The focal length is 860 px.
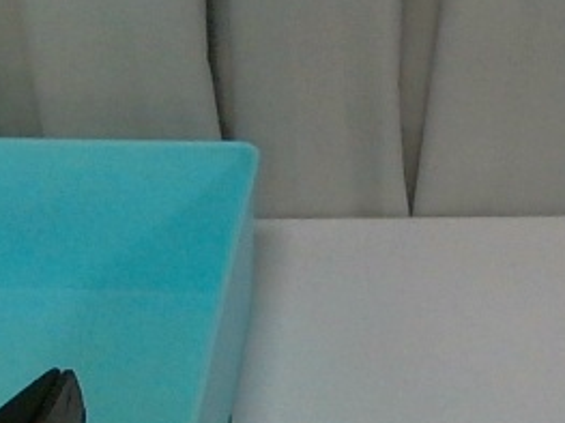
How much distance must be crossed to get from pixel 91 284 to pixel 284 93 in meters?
0.162

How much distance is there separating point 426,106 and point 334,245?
10.7 centimetres

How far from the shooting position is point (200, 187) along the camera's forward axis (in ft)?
1.530

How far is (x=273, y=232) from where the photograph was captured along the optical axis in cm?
56.6

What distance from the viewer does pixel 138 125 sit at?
53.7 centimetres

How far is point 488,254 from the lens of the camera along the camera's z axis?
0.543 metres

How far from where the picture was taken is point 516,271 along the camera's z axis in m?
0.527

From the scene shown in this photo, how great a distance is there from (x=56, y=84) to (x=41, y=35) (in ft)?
0.106

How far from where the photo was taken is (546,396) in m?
0.441

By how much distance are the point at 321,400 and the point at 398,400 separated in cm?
4.0

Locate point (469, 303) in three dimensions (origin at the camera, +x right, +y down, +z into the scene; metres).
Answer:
(0.111, 0.054, 0.503)

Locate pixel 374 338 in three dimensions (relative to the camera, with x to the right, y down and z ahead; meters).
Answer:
(0.052, 0.071, 0.481)

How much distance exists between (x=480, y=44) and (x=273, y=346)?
8.32 inches

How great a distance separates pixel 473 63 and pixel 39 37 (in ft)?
0.837

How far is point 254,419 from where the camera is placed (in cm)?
43.4

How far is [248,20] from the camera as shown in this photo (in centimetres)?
49.6

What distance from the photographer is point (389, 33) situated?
0.499m

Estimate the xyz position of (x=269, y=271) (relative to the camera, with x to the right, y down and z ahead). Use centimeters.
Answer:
(-0.7, 3.7, 53.3)
